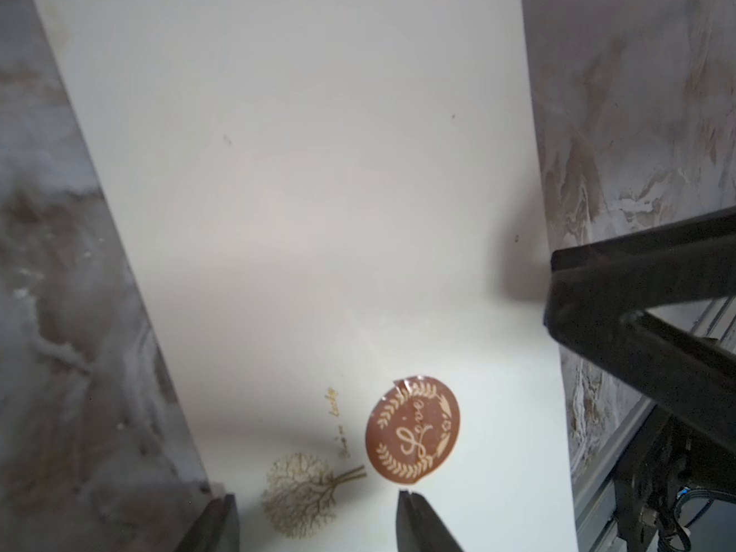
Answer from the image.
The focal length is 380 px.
[INFO] the seal physical width: 3 centimeters.
[INFO] camera range to the seal: 12 centimeters.
